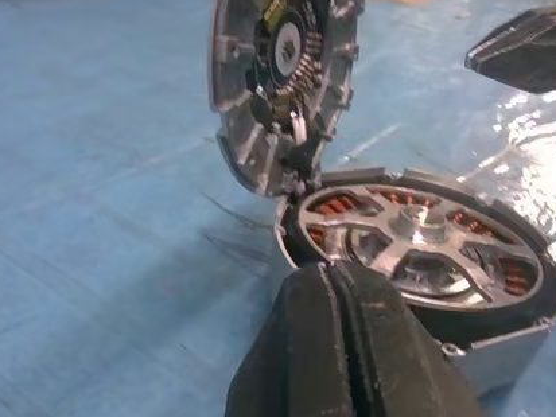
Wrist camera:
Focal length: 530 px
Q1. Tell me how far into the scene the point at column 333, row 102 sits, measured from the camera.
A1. Approx. 20.1 centimetres.

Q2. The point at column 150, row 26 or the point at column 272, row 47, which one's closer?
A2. The point at column 272, row 47.

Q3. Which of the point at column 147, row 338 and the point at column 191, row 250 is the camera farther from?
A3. The point at column 191, row 250.

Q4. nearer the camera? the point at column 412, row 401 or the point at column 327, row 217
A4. The point at column 412, row 401.

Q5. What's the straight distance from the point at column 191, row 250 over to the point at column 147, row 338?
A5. Approx. 4.7 centimetres.

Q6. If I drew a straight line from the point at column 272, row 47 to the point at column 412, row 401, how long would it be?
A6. Approx. 12.5 centimetres.

